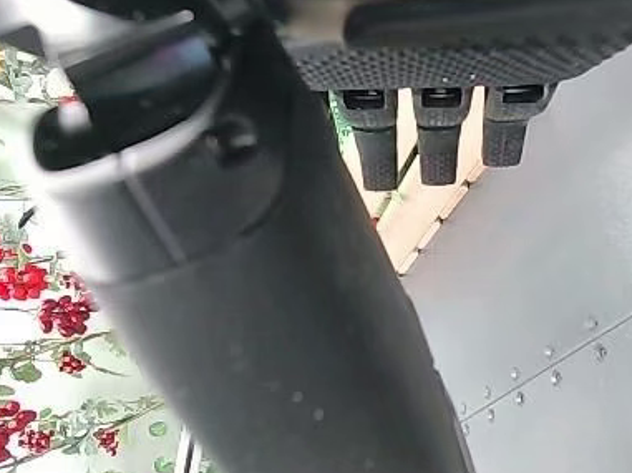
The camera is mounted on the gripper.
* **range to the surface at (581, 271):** 0.318 metres
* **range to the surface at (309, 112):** 0.060 metres
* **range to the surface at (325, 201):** 0.061 metres
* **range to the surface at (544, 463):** 0.326 metres
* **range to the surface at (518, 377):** 0.372 metres
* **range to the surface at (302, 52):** 0.066 metres
